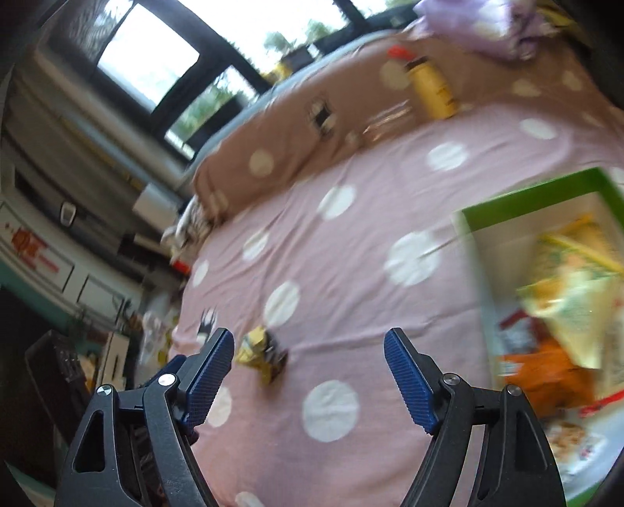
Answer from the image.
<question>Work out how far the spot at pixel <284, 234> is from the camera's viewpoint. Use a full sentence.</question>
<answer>The camera is separated from the spot at pixel <284, 234> by 44.3 cm.</answer>
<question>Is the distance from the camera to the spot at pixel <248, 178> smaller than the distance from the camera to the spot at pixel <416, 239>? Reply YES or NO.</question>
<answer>NO</answer>
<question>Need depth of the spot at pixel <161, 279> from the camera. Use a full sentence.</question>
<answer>From the lens, the spot at pixel <161, 279> is about 148.4 cm away.</answer>
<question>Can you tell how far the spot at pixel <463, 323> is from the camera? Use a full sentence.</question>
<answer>In camera coordinates, the spot at pixel <463, 323> has a depth of 19.3 cm.</answer>
